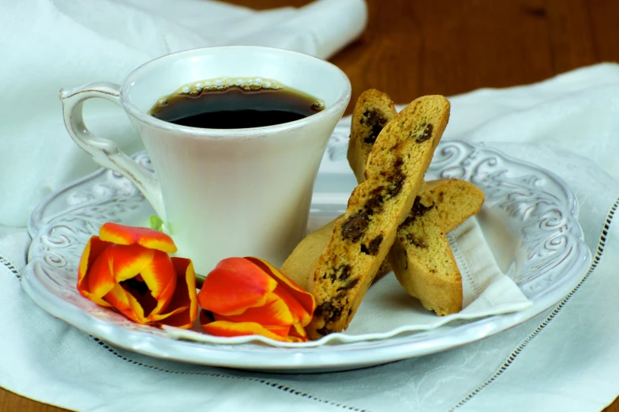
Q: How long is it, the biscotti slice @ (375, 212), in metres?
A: 0.102 m.
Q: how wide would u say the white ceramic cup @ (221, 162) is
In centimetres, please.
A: 10.4 cm.
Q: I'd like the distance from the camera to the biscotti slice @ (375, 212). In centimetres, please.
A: 44.5 cm.
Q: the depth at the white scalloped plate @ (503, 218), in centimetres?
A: 51.4 cm.
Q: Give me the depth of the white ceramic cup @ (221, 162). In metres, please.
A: 0.452 m.
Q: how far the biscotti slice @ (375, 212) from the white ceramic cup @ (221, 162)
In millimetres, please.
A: 62 mm.
